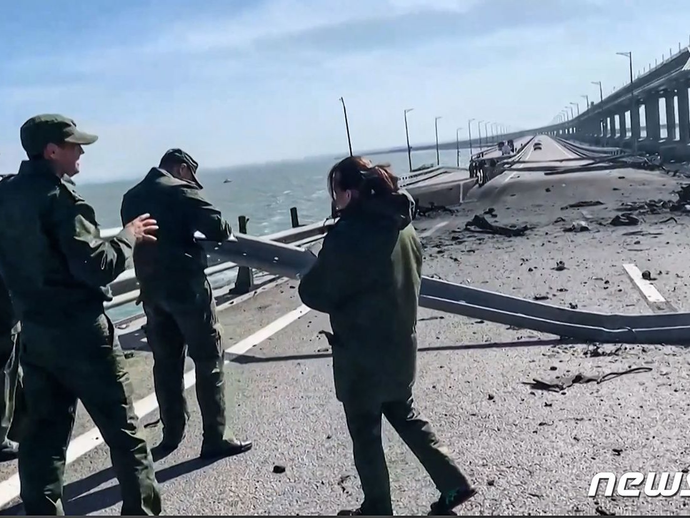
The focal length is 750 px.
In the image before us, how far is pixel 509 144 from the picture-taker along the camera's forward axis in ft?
227

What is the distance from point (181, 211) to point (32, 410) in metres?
1.66

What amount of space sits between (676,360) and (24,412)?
16.0 feet

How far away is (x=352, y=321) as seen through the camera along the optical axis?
3.51 m

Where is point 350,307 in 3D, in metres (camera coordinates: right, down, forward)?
(0.03, 0.23, 3.50)

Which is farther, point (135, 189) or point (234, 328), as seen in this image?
point (234, 328)

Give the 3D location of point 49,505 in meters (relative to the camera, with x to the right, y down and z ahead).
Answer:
(-1.44, 1.20, 3.65)

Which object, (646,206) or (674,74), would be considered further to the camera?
(674,74)

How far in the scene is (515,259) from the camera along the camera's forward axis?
12.6 meters

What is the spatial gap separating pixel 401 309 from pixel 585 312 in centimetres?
407

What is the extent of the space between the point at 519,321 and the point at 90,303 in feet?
15.5

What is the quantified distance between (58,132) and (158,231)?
1344 mm

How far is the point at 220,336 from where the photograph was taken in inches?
198

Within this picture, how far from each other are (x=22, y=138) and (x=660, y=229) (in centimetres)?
1408

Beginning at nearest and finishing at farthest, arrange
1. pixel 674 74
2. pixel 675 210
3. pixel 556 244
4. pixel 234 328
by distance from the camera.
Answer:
pixel 234 328 → pixel 556 244 → pixel 675 210 → pixel 674 74

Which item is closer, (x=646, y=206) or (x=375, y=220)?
(x=375, y=220)

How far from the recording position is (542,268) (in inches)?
455

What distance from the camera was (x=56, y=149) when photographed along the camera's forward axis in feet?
11.7

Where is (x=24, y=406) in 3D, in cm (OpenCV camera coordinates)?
(-163, 75, 380)

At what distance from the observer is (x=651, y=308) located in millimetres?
8265

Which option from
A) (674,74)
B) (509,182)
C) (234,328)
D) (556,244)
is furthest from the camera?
(674,74)

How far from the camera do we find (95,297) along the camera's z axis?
11.7 feet

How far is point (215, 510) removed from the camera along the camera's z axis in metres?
3.96
